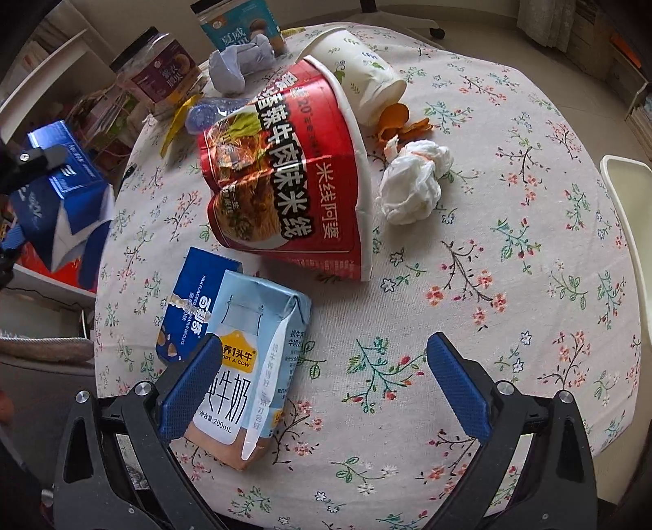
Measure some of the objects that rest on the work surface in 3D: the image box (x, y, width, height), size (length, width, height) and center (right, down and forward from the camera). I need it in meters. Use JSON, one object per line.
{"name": "red instant noodle bucket", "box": [199, 56, 173, 225], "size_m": [0.125, 0.083, 0.080], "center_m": [-0.017, -0.058, 0.145]}

